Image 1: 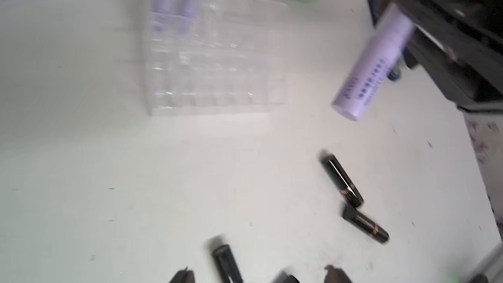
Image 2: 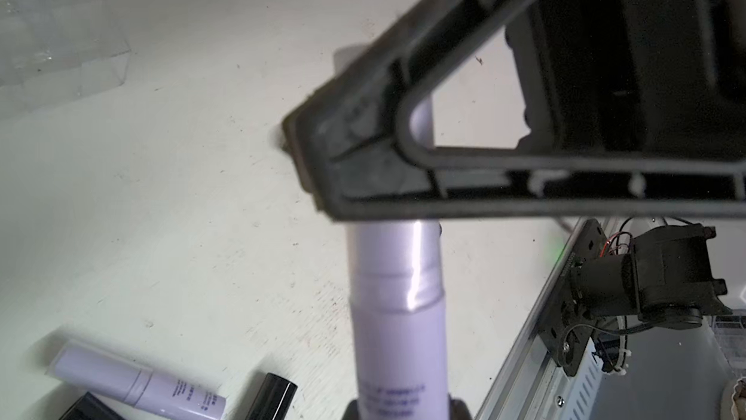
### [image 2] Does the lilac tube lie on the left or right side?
left

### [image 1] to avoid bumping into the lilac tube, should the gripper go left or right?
left

